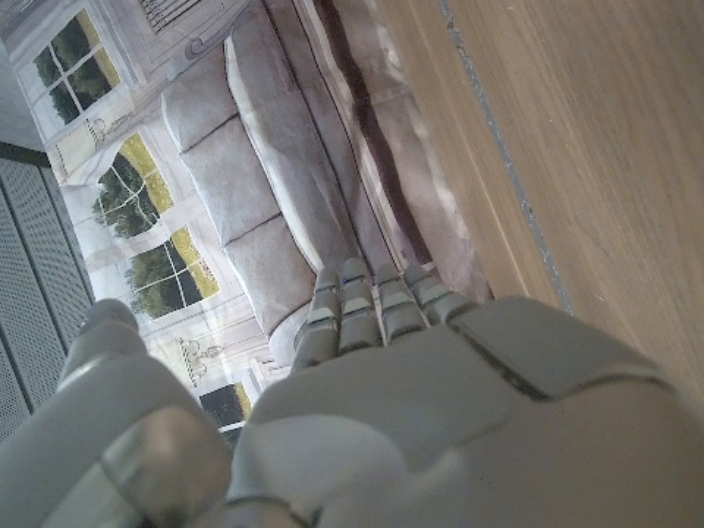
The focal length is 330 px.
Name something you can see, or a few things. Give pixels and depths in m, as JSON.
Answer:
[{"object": "backdrop", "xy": [228, 175], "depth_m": 0.622}]

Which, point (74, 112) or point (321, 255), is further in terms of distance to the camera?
point (74, 112)

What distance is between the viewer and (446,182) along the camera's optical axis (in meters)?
0.628

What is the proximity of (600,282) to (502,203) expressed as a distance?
15.7 centimetres

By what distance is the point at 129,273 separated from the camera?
71.9cm

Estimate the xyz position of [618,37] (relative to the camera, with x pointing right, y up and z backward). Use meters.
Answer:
(0.136, 0.107, -0.186)

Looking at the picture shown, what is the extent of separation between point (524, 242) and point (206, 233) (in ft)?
1.829

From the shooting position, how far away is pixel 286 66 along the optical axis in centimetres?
59.9

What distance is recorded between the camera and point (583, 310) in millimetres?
327

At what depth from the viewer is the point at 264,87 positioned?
0.596 meters

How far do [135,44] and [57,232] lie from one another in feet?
3.940

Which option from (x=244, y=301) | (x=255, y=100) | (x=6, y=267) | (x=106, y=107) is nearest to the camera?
(x=255, y=100)

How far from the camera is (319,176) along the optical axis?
610 millimetres

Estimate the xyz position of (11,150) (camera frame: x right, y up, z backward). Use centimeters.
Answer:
(-156.1, 47.8, -137.2)

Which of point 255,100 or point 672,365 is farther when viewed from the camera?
point 255,100

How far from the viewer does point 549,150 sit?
281mm

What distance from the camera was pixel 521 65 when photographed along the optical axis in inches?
10.75

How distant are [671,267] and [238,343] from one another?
0.661 m
